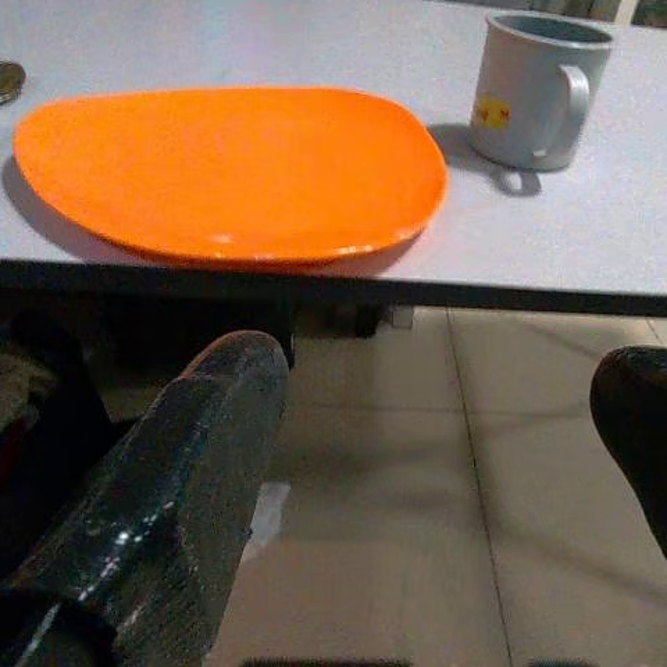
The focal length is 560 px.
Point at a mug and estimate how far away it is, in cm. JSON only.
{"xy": [541, 88], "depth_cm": 33.5}
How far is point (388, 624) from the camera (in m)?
0.792
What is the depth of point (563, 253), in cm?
30.1
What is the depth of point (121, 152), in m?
0.314
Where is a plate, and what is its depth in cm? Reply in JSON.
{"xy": [227, 168], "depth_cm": 31.9}
